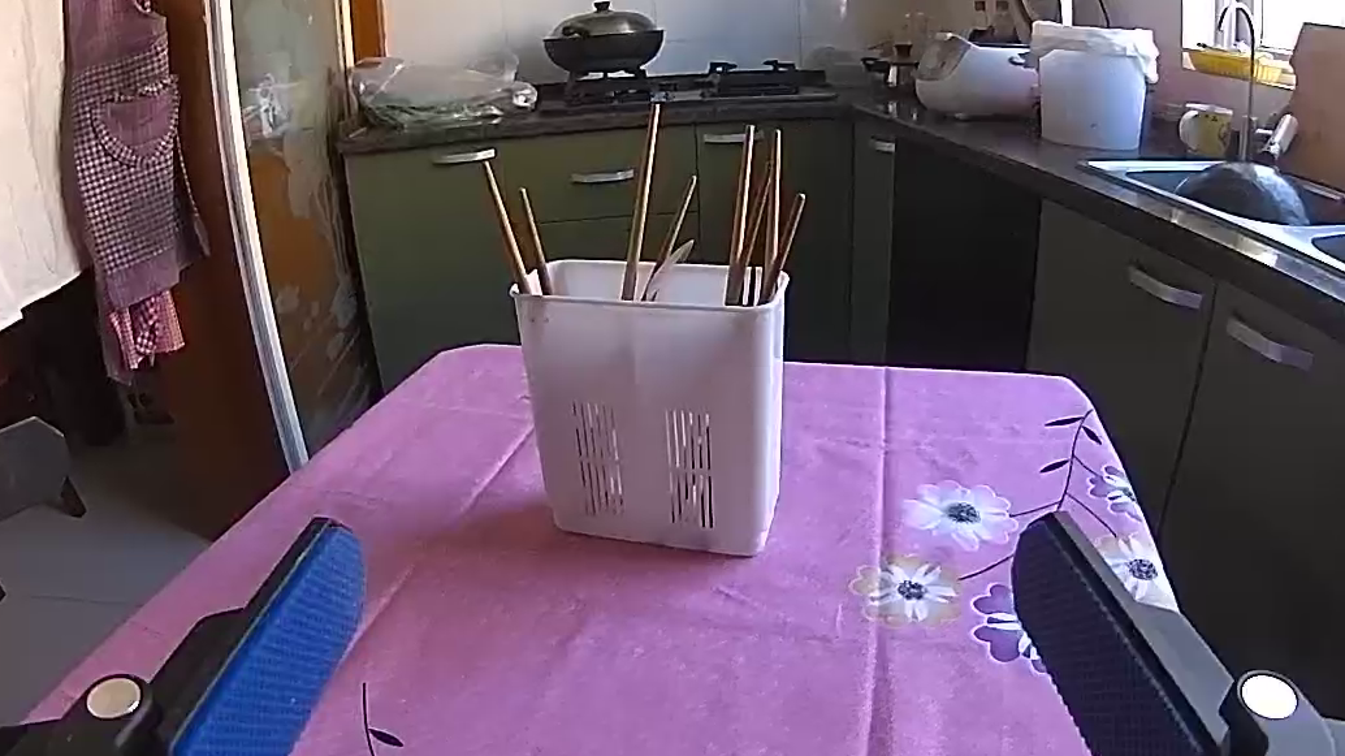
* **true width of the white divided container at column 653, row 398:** 13.9 cm
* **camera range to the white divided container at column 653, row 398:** 42.2 cm
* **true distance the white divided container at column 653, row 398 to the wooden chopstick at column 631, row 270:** 8.1 cm
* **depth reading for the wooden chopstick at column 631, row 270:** 46.0 cm
